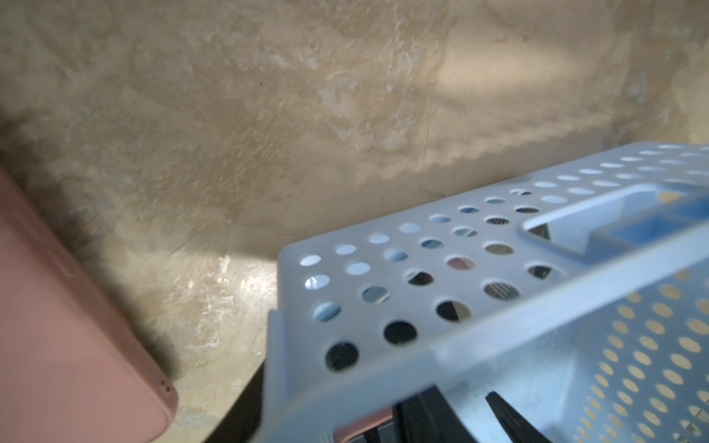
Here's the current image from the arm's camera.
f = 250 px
the pink case at column 85, row 388 left-right relation to gripper - left
